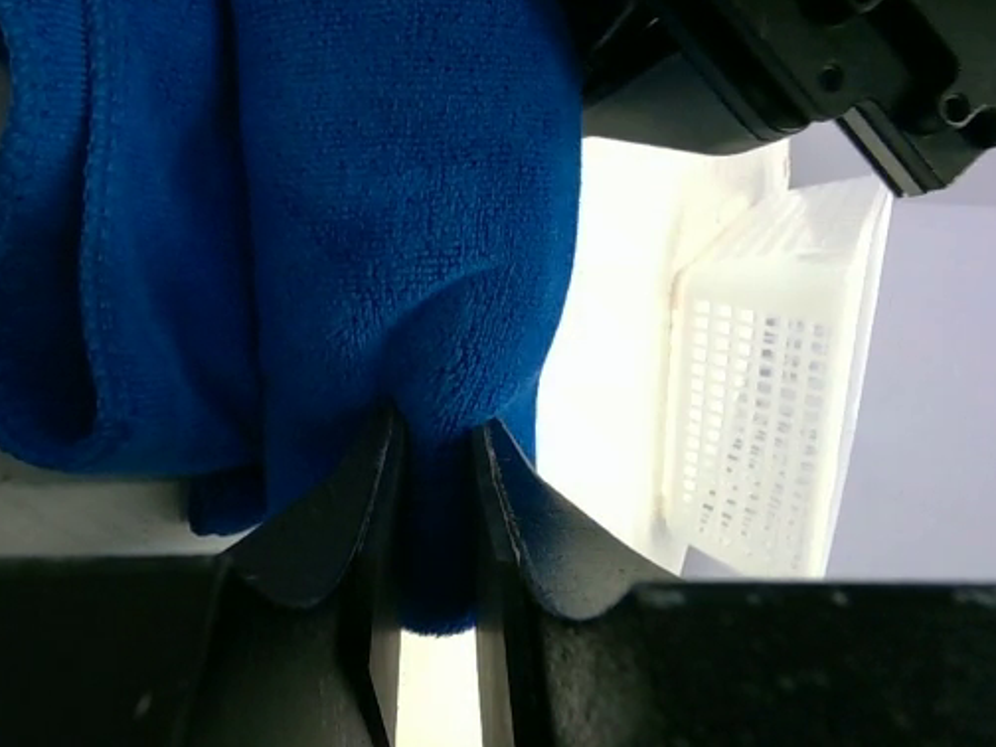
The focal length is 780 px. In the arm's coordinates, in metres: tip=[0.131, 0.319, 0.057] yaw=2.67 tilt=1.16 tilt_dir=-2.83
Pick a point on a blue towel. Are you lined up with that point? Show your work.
Blue towel: pixel (281, 200)
Spot straight below the gripper: (245, 395)
Gap right in the image ≈ -0.022 m (measured parallel to the ground, though from here the point appears right of the landing spot)
Gap up in the image ≈ 0.044 m
Image right, in the arm's axes = (cos(yaw), sin(yaw)) = (cos(2.67), sin(2.67)) = (-0.891, 0.454)
Image up, in the arm's axes = (-sin(yaw), cos(yaw)) = (-0.454, -0.891)
Move = gap right × image right + gap up × image up = -0.022 × (-0.891, 0.454) + 0.044 × (-0.454, -0.891) = (0.000, -0.049) m
Target = tip + move = (0.131, 0.319) + (0.000, -0.049) = (0.131, 0.270) m
Distance to move = √(0.000² + (-0.049)²) = 0.049 m
Lined up (within 0.02 m)? 0.049 ≥ 0.02, so no
